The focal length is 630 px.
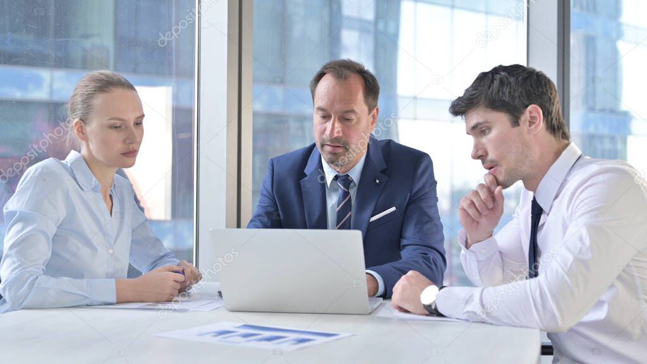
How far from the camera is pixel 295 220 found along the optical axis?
249 cm

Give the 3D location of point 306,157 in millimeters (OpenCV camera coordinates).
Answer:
(-73, -102, 2629)

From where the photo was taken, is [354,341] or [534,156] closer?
[354,341]

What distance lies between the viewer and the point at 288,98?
10.7 feet

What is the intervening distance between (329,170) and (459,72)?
115 centimetres

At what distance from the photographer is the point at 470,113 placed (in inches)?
79.2

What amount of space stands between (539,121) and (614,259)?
1.81 ft

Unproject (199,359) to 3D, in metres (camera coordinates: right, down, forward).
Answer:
(-0.22, 0.32, 1.14)

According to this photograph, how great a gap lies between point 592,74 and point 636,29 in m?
0.31

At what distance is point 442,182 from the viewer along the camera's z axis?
3301 mm

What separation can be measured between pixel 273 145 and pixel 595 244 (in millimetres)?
2021

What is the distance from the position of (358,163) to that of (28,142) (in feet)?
4.46

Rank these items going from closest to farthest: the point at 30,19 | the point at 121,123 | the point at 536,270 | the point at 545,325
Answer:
1. the point at 545,325
2. the point at 536,270
3. the point at 121,123
4. the point at 30,19

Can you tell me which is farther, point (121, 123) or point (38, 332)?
point (121, 123)

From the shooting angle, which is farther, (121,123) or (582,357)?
(121,123)

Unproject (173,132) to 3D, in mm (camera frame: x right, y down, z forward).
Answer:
(-751, -248, 3152)

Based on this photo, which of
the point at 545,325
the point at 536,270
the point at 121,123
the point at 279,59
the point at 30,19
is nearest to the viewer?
the point at 545,325

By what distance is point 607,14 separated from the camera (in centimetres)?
326

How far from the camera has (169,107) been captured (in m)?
3.13

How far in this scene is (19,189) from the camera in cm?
197

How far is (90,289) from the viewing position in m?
1.80

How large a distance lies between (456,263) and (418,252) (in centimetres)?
124

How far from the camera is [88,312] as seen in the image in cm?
168
